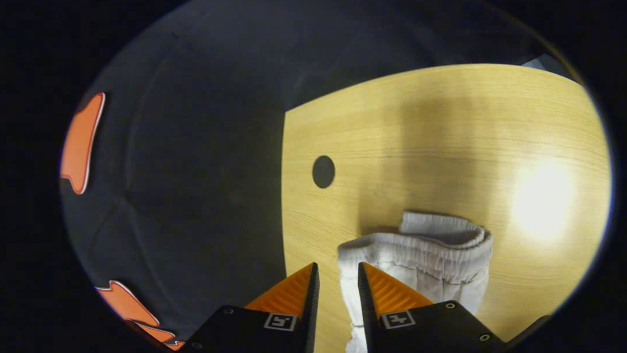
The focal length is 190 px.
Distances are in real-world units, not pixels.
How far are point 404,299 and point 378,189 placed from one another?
0.165m

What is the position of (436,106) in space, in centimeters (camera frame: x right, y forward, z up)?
(13.6, 16.3, 9.3)

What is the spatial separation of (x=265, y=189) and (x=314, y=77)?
0.317 metres

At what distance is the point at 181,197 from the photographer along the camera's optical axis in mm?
242

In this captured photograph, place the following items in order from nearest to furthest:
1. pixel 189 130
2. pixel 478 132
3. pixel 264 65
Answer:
1. pixel 478 132
2. pixel 189 130
3. pixel 264 65

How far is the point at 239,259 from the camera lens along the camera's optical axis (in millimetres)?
318

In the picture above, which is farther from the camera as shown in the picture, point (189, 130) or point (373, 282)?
point (189, 130)

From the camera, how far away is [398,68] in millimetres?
381

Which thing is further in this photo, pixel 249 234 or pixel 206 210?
pixel 249 234

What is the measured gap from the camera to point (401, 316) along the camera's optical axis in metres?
0.053

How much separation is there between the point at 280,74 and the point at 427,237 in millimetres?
436

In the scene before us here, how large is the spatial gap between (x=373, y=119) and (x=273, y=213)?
29.2 centimetres

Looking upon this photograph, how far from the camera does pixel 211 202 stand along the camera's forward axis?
285 mm

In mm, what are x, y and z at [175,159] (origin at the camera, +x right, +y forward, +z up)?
(-219, 233, 35)

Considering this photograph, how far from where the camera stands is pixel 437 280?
121 millimetres

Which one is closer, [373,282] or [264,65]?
[373,282]

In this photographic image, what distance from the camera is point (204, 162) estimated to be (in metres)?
0.272

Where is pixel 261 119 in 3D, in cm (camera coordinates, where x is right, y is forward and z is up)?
(-10.8, 35.6, 13.4)

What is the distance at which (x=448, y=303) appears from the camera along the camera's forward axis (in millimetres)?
52

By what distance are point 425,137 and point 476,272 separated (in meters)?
0.169

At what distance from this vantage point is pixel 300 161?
0.359 meters

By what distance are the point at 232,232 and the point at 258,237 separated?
2.46 inches

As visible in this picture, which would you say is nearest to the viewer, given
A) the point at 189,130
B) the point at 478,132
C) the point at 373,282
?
the point at 373,282
